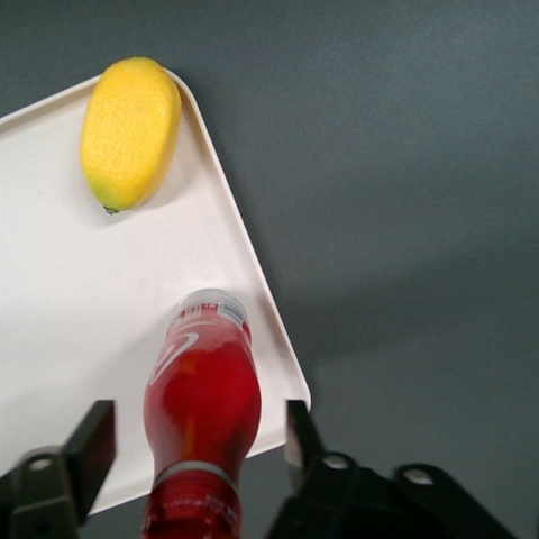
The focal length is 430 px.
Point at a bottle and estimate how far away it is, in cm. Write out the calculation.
Location: (202, 399)
Opposite edges: (144, 413), (259, 415)
Size in pixels = sqrt((259 - 144)**2 + (415 - 413)**2) = 115 px
True size ~ 4.2 cm
Depth = focal length * true size / size in pixels = 430 * 4.2 / 115 = 15.7 cm
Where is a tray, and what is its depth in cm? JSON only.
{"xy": [16, 303], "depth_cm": 28.1}
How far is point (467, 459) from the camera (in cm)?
31.1
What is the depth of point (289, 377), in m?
0.295
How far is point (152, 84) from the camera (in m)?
0.214
